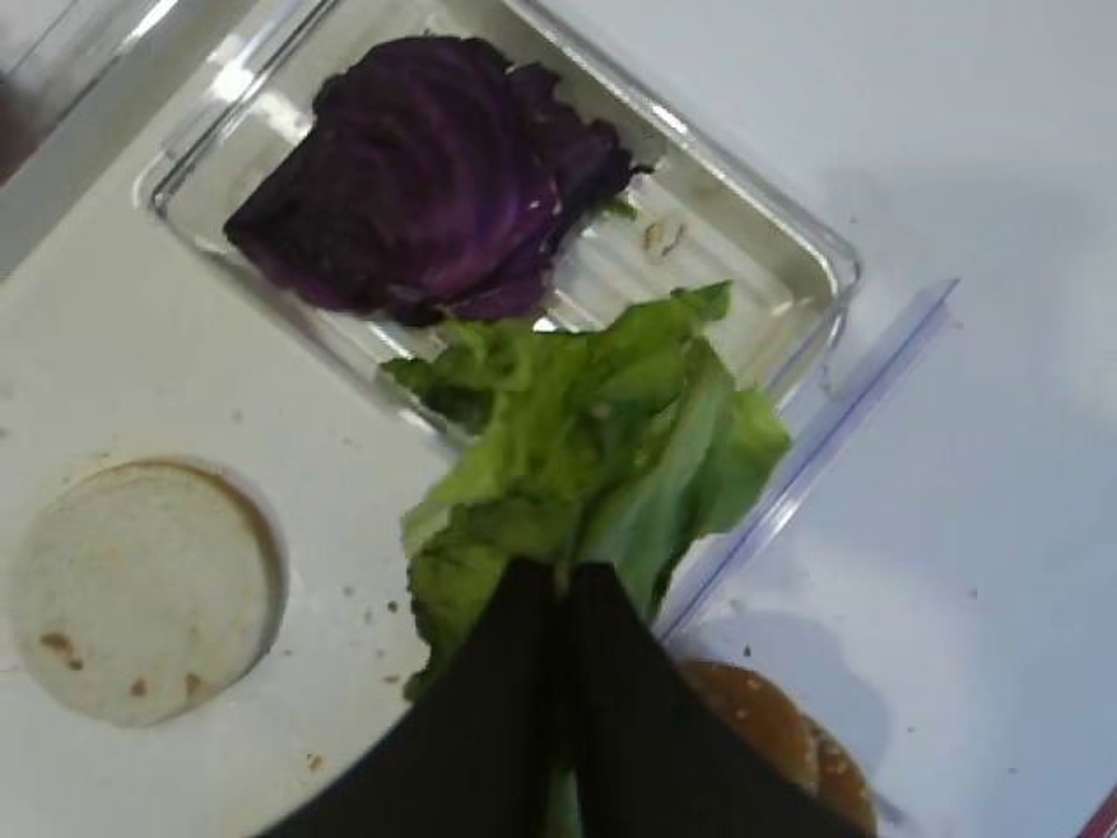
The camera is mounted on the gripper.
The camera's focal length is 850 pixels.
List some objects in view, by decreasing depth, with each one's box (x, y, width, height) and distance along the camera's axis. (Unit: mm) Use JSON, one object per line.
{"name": "clear plastic tray", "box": [141, 0, 716, 396], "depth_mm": 315}
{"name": "white tortilla", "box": [10, 463, 271, 263], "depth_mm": 301}
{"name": "purple cabbage", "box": [225, 37, 409, 288], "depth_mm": 280}
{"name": "brown bread bun", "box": [681, 662, 138, 131], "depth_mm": 253}
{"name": "brown bread bun", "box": [806, 718, 70, 118], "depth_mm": 251}

